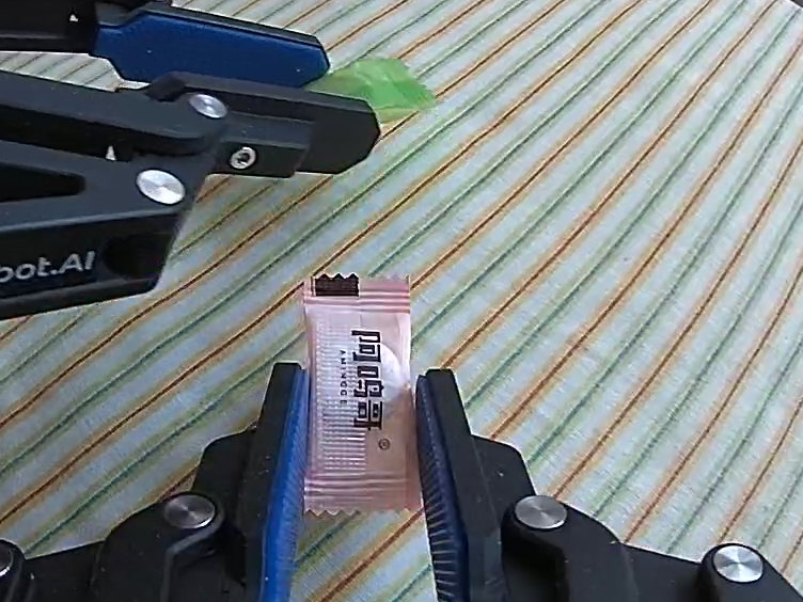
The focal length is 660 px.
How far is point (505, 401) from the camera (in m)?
0.138
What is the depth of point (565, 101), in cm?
18.6
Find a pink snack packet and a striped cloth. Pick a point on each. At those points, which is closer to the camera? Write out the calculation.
Pink snack packet: pixel (352, 319), depth ≈ 12.8 cm
Striped cloth: pixel (709, 266), depth ≈ 15.4 cm
Depths: 12.8 < 15.4
Answer: pink snack packet
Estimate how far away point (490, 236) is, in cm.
16.1
